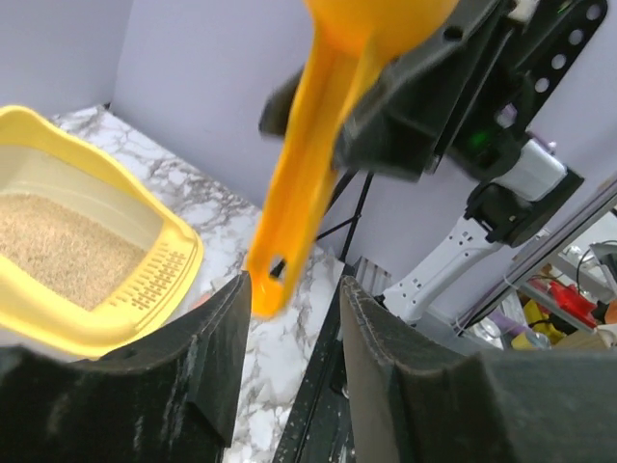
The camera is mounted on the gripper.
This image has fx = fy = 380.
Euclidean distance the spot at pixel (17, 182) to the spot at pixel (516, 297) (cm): 134.6
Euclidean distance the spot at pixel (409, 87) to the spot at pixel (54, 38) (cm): 81.1
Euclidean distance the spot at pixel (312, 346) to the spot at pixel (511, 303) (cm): 80.8
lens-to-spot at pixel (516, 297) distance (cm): 123.9
